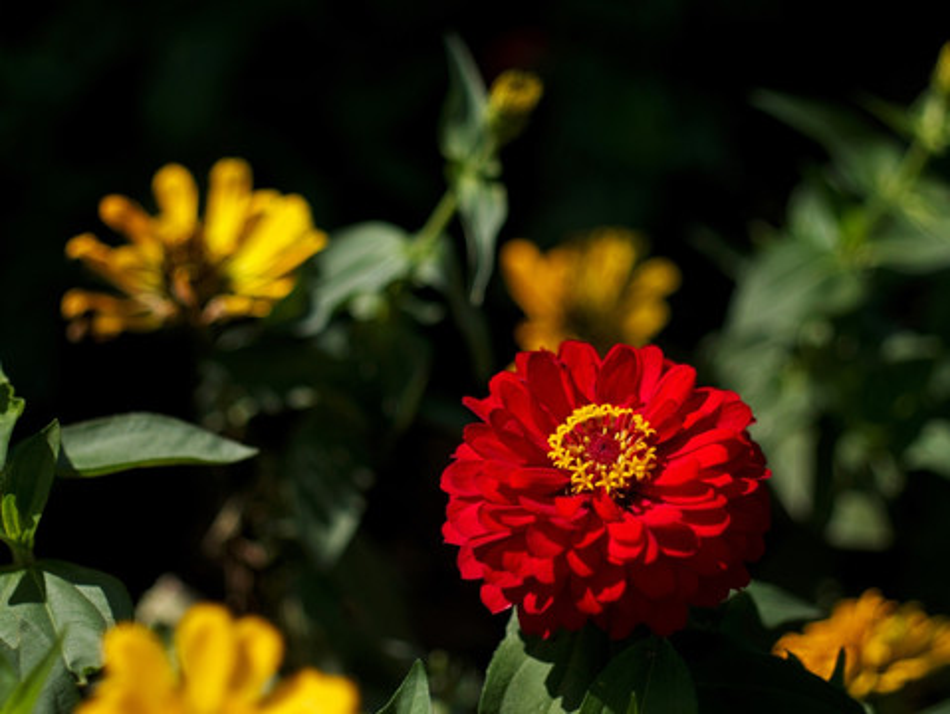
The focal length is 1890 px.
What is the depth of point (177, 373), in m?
0.654
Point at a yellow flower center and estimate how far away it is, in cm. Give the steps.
Location: (603, 449)
Opposite edges: (548, 445), (655, 453)
Size in the image = √((655 - 548)² + (453 - 445)²) = 107 px
True size ≈ 2.2 cm
Distance = focal length · true size / size in the image = 1890 · 2.2 / 107 = 38.9 cm
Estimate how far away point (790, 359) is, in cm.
60.8
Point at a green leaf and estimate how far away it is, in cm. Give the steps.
Location: (141, 445)
Opposite edges: (62, 449), (254, 449)
Size in the image = 254 - 62 = 192 px
True size ≈ 4.2 cm
Distance = focal length · true size / size in the image = 1890 · 4.2 / 192 = 41.3 cm
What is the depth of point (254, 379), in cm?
52.1
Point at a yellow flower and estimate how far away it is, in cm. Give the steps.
Location: (193, 254)
Opposite edges: (64, 296), (310, 217)
Size in the image = √((310 - 64)² + (296 - 217)²) = 258 px
True size ≈ 7.1 cm
Distance = focal length · true size / size in the image = 1890 · 7.1 / 258 = 52.0 cm
